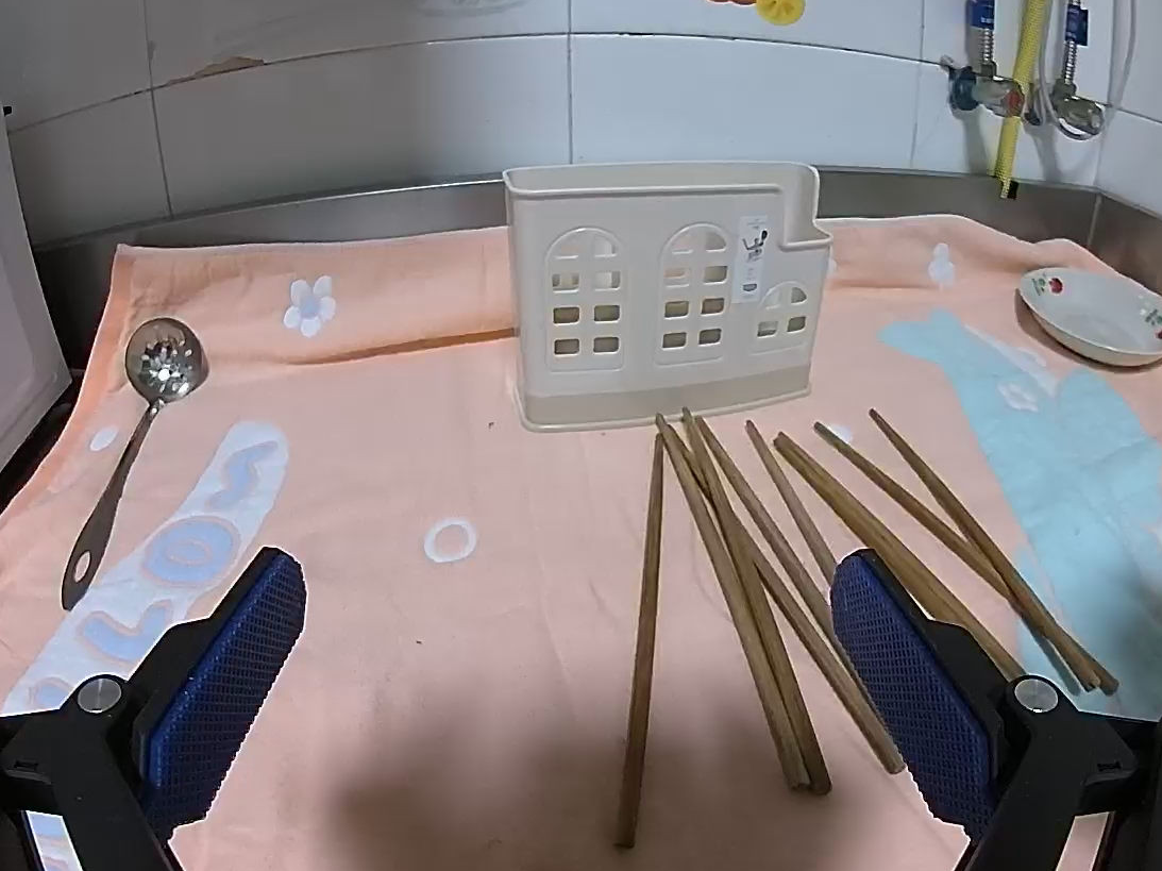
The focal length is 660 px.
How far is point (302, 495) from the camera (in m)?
0.333
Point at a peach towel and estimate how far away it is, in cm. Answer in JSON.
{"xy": [391, 429], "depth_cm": 38.8}
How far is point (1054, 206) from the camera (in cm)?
56.7
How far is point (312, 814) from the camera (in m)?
0.175
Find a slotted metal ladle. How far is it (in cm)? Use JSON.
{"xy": [131, 445], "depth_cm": 36.8}
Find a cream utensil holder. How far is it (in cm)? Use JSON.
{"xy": [661, 312], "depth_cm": 36.0}
